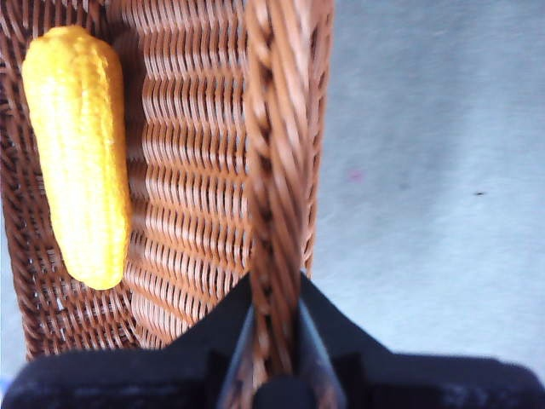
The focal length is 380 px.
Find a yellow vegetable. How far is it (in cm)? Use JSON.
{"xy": [72, 78], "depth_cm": 18.9}
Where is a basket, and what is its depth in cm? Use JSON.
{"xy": [205, 63], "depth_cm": 17.8}
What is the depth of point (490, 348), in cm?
30.5
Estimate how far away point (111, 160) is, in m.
0.20
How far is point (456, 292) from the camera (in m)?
0.30
